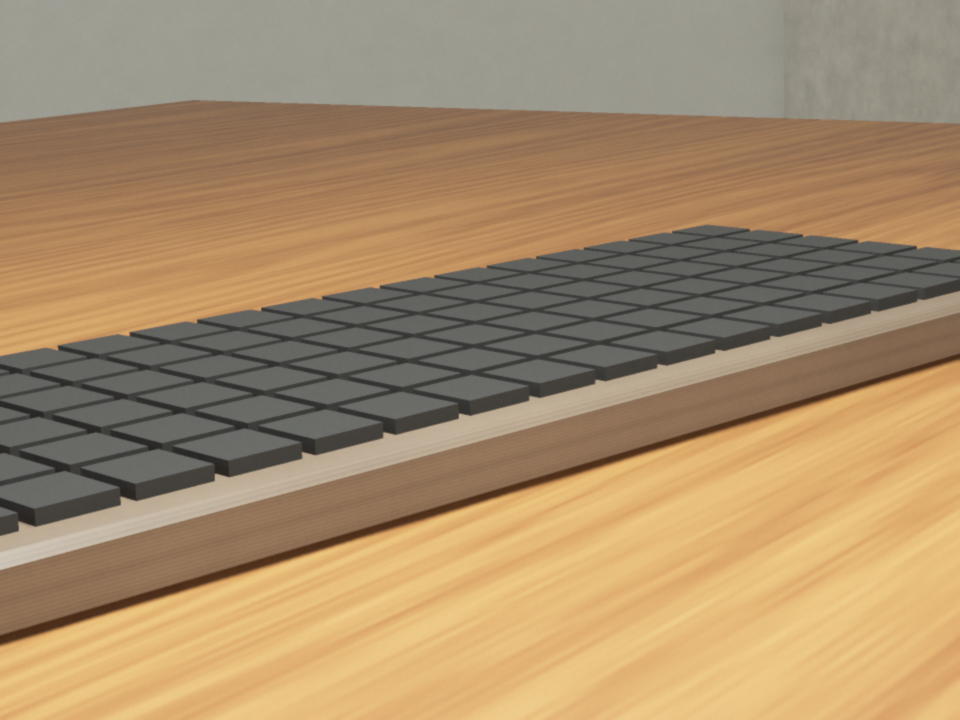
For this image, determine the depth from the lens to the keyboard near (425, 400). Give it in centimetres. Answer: about 38.1 cm
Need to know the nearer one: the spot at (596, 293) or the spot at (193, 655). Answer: the spot at (193, 655)
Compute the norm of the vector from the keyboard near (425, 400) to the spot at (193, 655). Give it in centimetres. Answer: about 9.7 cm
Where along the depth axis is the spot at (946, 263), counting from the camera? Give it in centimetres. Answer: about 51.7 cm
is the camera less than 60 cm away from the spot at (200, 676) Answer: yes
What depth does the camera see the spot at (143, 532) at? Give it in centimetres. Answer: about 31.9 cm
